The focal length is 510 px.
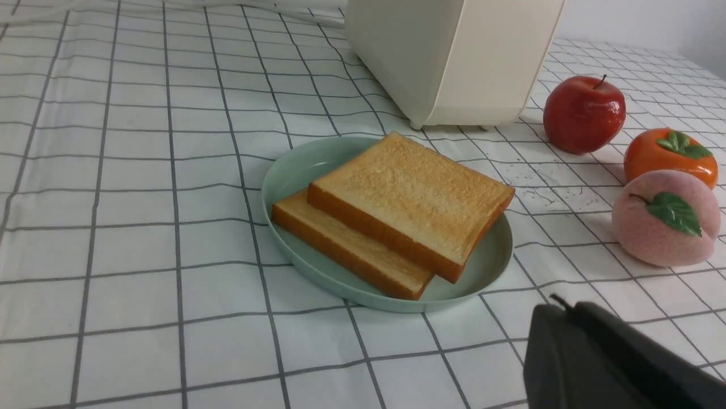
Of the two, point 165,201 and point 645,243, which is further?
point 645,243

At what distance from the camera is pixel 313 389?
0.26m

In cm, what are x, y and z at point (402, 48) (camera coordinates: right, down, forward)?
(3.5, -15.8, 49.8)

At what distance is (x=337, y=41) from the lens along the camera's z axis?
64.7 centimetres

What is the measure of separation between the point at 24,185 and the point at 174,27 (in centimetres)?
30.7

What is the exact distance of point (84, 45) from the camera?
1.596 ft

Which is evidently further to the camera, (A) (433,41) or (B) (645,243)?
(A) (433,41)

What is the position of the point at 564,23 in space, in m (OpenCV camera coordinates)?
(0.341, -0.325, 0.890)

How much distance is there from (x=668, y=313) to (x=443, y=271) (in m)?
0.19

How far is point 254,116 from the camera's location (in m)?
0.46

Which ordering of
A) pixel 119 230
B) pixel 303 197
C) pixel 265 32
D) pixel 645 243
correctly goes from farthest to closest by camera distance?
1. pixel 265 32
2. pixel 645 243
3. pixel 303 197
4. pixel 119 230

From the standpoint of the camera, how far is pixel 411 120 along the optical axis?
49.8 centimetres

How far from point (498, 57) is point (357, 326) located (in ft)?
0.96

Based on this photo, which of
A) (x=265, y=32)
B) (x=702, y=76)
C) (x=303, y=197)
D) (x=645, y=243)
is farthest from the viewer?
(x=702, y=76)

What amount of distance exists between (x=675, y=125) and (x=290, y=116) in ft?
1.74

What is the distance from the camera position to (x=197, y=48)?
541mm

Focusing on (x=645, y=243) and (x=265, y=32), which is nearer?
(x=645, y=243)

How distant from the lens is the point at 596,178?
52.5 cm

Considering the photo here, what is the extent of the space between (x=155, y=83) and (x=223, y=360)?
0.30 m

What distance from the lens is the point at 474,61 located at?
457 millimetres

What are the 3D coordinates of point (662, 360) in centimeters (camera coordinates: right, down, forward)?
(5.2, 2.7, 9.1)

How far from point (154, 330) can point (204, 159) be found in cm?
16.2

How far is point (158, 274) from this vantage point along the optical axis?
0.29 m
